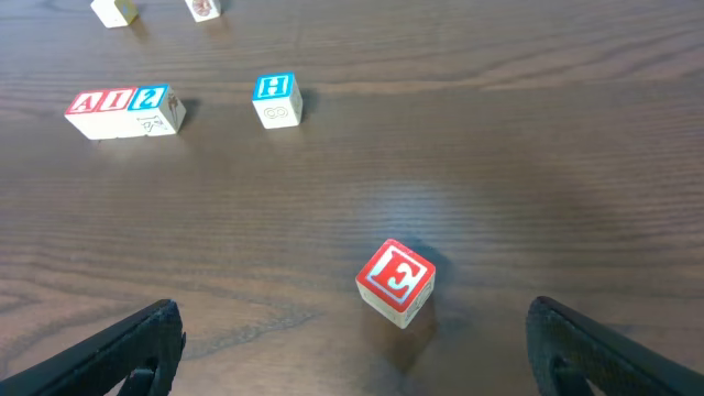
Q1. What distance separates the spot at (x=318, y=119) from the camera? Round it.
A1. 29 cm.

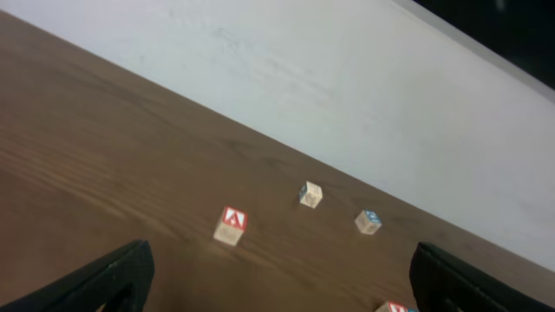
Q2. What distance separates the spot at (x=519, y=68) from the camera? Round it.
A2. 58 cm.

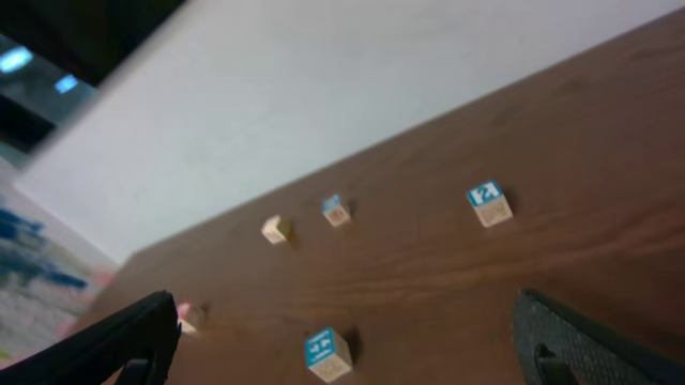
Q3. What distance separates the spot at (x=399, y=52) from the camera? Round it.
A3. 56 cm.

